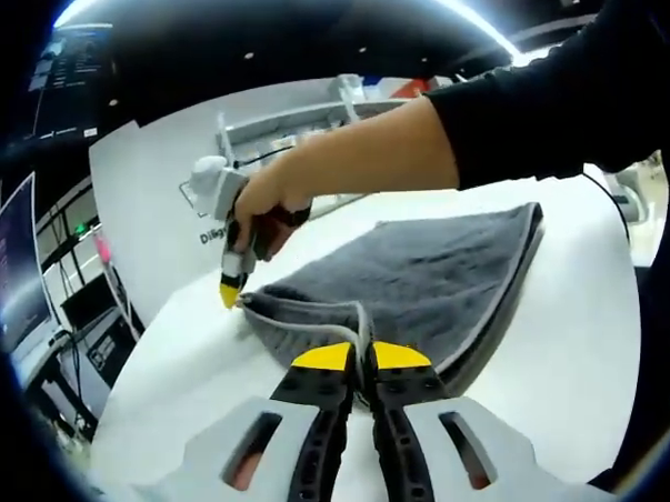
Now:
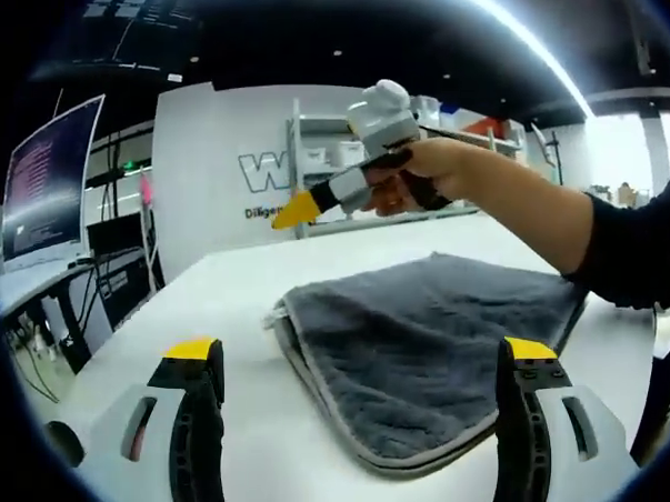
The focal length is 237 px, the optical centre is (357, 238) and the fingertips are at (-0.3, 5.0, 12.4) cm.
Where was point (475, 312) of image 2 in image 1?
[421, 272]
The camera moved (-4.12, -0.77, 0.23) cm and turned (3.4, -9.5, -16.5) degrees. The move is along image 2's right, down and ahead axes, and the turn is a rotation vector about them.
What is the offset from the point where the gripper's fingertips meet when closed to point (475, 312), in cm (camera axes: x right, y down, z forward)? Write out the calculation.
Match in image 1: (421, 272)
Lens distortion: too large to triangulate
Depth ≈ 23.7 cm
Right of the camera ≈ 13.5 cm
Down from the camera ≈ 8.5 cm
From the fingertips = (right, down, depth) - fingertips = (13.5, 8.5, 23.7) - (-0.3, 5.0, 12.4) = (13.8, 3.5, 11.3) cm
Would closing now pinch that exact spot? no
